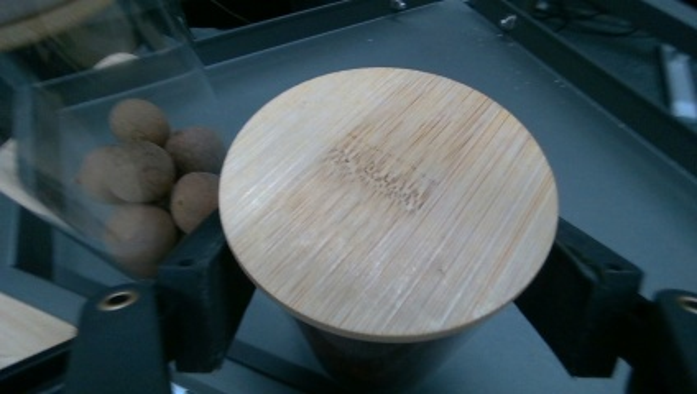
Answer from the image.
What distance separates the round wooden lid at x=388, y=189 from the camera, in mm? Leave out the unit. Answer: 71
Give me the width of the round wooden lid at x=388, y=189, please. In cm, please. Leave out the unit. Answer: 5.6
